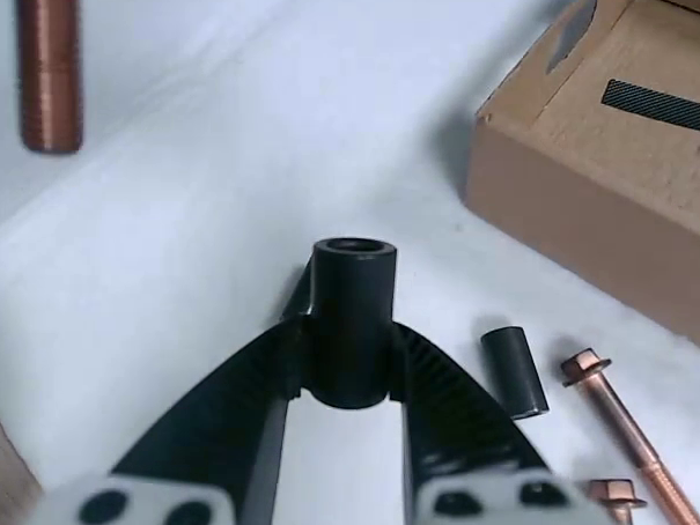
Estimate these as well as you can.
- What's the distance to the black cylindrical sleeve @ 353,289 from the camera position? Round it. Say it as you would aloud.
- Twelve centimetres
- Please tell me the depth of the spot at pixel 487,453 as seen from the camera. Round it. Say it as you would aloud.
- Nine centimetres
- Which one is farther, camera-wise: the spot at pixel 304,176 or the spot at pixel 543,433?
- The spot at pixel 304,176
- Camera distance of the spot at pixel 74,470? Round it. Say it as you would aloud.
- Twenty-two centimetres
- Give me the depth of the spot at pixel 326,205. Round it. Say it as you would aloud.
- Twenty-six centimetres
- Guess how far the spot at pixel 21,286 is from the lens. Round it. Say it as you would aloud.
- Twenty-six centimetres
